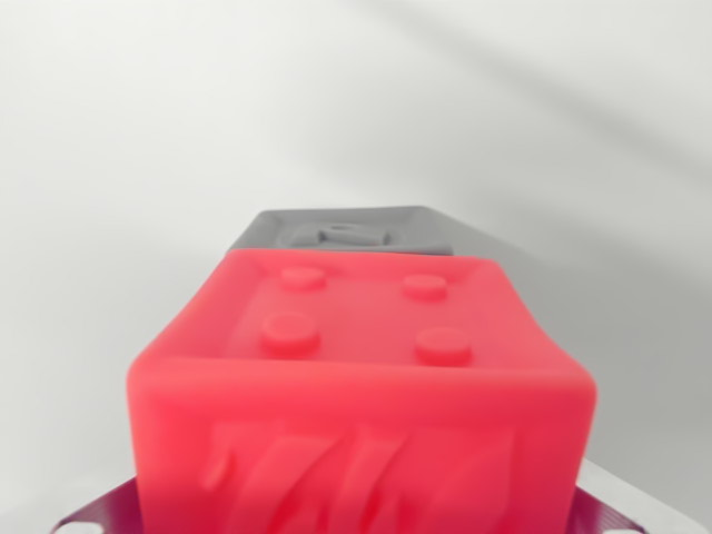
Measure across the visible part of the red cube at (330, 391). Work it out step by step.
Real span ≈ 5.6 cm
Edge pixels: (128, 391), (595, 391)
Span in pixels = 595 - 128 = 467 px
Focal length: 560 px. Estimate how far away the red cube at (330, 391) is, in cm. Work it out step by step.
Depth = focal length × real span / span in pixels = 560 × 5.6 / 467 = 6.7 cm
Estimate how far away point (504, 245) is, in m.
0.18
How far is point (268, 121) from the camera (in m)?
0.17
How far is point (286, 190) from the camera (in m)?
0.18
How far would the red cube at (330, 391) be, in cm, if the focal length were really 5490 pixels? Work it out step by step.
Depth = focal length × real span / span in pixels = 5490 × 5.6 / 467 = 65.8 cm
